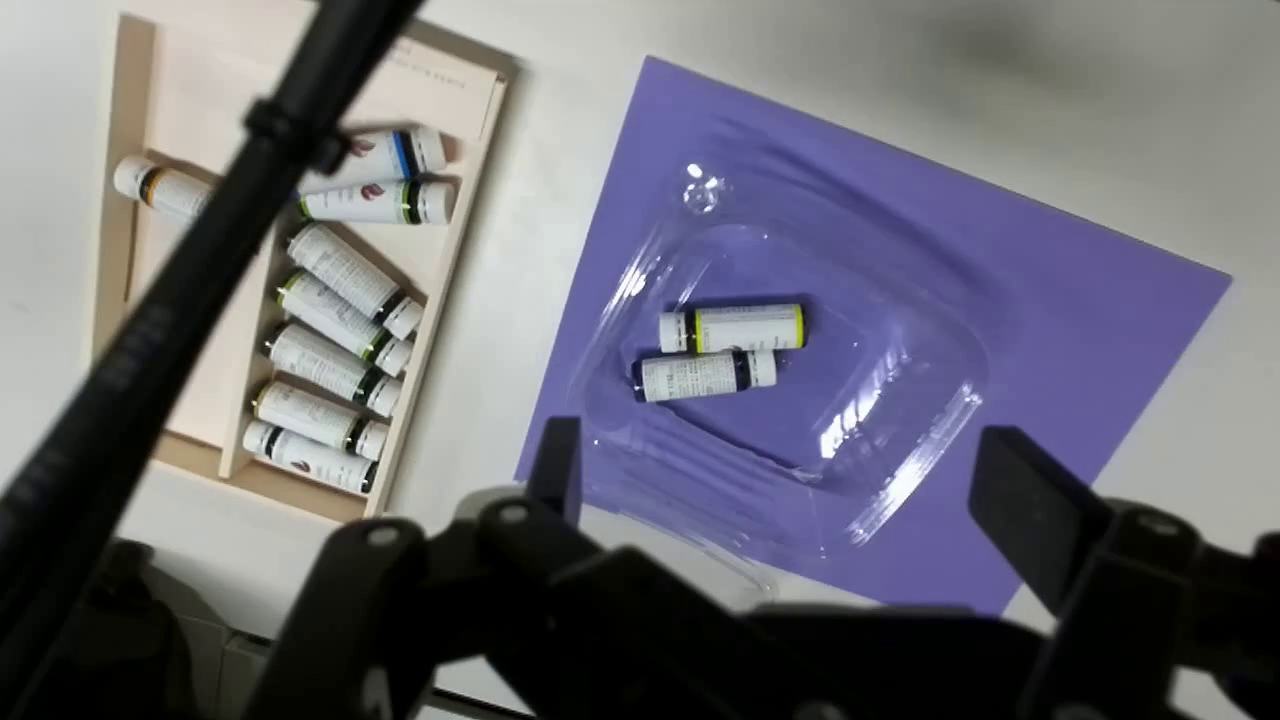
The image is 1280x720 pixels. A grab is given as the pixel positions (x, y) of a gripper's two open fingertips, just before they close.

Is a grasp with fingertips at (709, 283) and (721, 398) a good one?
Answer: Yes

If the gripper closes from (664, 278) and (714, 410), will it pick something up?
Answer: Yes

